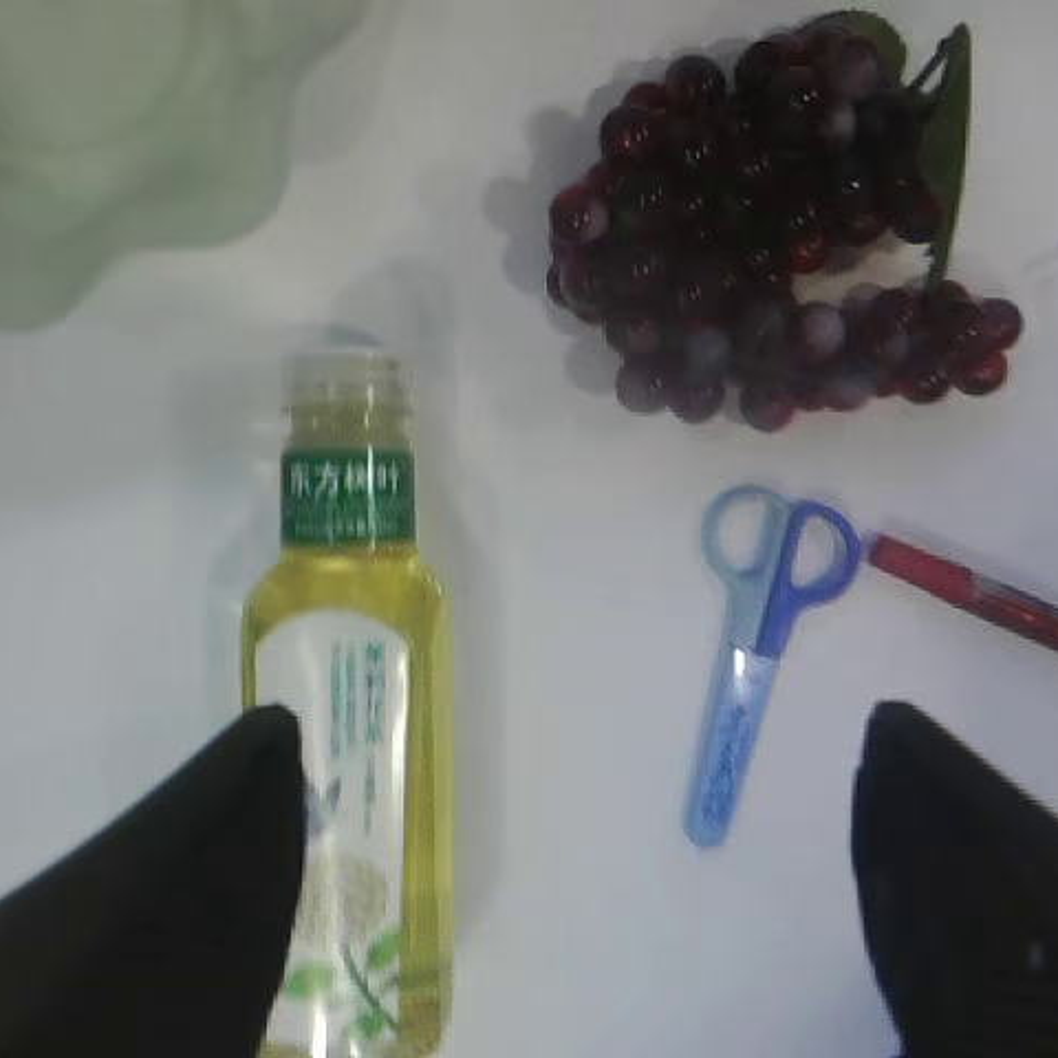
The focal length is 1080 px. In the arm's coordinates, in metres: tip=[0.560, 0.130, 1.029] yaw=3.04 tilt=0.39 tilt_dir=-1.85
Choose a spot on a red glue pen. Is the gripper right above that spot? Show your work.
Red glue pen: pixel (973, 594)
Where the gripper would land: (519, 593)
Error right in the picture ≈ 0.155 m
Error up in the picture ≈ 0.001 m
Picture right, in the arm's axes = (cos(yaw), sin(yaw)) = (cos(3.04), sin(3.04)) = (-0.995, 0.101)
Picture up, in the arm's axes = (-sin(yaw), cos(yaw)) = (-0.101, -0.995)
Move = error right · picture right + error up · picture up = 0.155 · (-0.995, 0.101) + 0.001 · (-0.101, -0.995) = (-0.154, 0.015) m
Goal = tip + move = (0.560, 0.130) + (-0.154, 0.015) = (0.406, 0.145) m
Distance to move = √((-0.154)² + 0.015²) = 0.155 m
Lined up (within 0.02 m)? 0.155 ≥ 0.02, so no
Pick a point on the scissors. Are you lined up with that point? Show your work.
Scissors: pixel (768, 600)
Where the gripper would land: (519, 593)
Error right in the picture ≈ 0.086 m
Error up in the picture ≈ -0.002 m
Picture right, in the arm's axes = (cos(yaw), sin(yaw)) = (cos(3.04), sin(3.04)) = (-0.995, 0.101)
Picture up, in the arm's axes = (-sin(yaw), cos(yaw)) = (-0.101, -0.995)
Move = error right · picture right + error up · picture up = 0.086 · (-0.995, 0.101) + (-0.002) · (-0.101, -0.995) = (-0.085, 0.011) m
Goal = tip + move = (0.560, 0.130) + (-0.085, 0.011) = (0.475, 0.141) m
Distance to move = √((-0.085)² + 0.011²) = 0.086 m
Lined up (within 0.02 m)? 0.086 ≥ 0.02, so no
